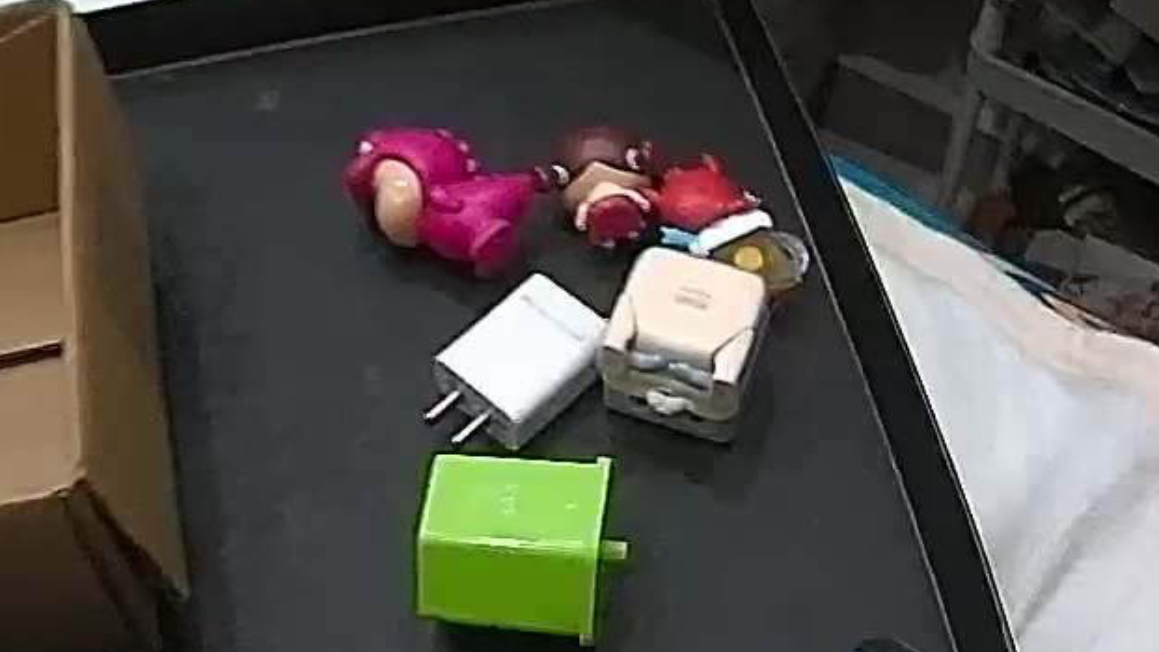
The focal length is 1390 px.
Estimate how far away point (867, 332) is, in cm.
42.3
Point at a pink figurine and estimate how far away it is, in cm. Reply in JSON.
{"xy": [436, 194], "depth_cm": 45.6}
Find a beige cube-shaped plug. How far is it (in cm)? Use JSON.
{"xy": [684, 338], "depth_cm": 39.7}
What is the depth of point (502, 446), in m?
0.430
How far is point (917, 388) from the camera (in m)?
0.389
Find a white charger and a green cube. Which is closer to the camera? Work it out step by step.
White charger: pixel (520, 362), depth ≈ 42.6 cm
Green cube: pixel (517, 570), depth ≈ 35.7 cm
Depths: 35.7 < 42.6
Closer: green cube
